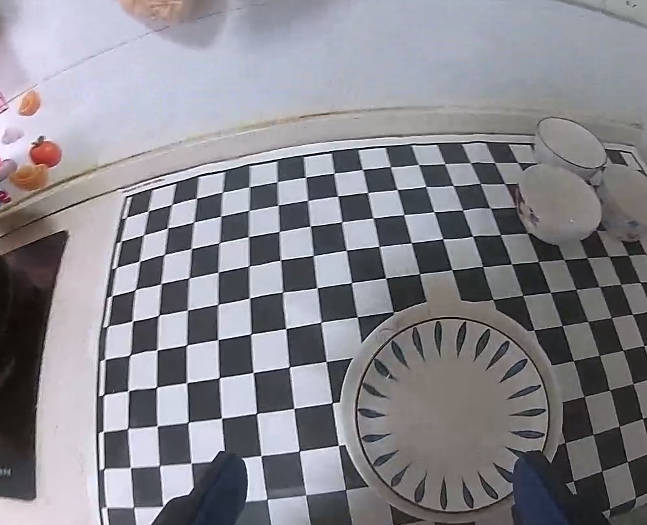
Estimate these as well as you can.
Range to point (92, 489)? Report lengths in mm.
About 358 millimeters.

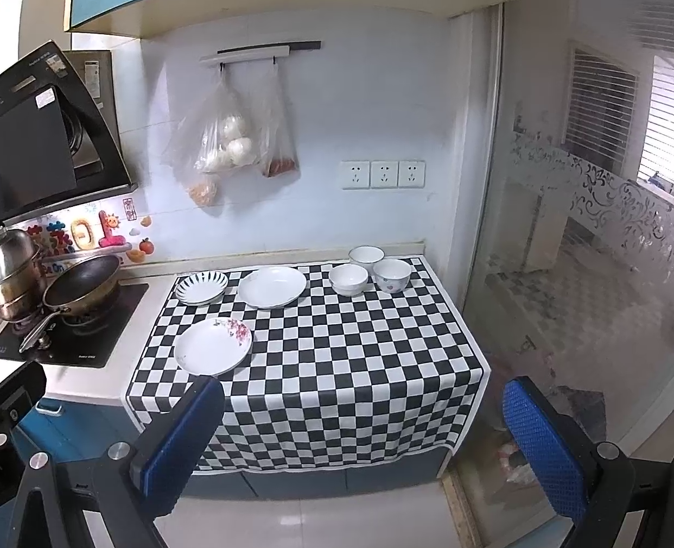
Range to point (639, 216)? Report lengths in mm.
About 358 millimeters.

